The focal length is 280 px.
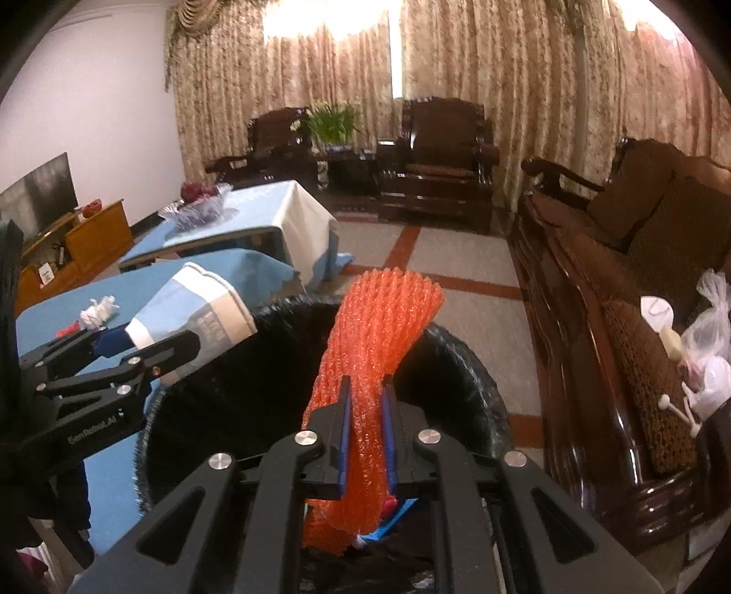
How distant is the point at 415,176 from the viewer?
67.72 inches

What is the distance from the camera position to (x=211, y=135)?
8.781 feet

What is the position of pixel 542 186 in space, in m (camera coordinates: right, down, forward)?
(1.042, -0.739, 1.301)

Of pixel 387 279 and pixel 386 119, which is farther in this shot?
pixel 386 119

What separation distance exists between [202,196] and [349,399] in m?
0.877

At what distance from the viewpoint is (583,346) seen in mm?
544

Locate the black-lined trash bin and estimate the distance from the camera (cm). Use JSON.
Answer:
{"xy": [457, 361], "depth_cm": 25.3}

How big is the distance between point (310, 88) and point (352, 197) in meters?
1.334

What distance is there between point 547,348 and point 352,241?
1311 millimetres

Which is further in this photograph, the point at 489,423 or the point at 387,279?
the point at 489,423

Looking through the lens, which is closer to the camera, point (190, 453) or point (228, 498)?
point (228, 498)

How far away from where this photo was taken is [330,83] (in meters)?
2.019

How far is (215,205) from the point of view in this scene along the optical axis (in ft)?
2.366

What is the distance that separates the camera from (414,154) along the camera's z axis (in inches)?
81.35

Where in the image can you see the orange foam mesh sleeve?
(370, 347)

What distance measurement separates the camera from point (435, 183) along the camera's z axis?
66.97 inches

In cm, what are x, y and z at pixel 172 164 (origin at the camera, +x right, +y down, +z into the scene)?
(-273.3, -207.5, 285.9)

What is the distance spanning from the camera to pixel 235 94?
226.7cm

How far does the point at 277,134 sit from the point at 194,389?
286.0 cm
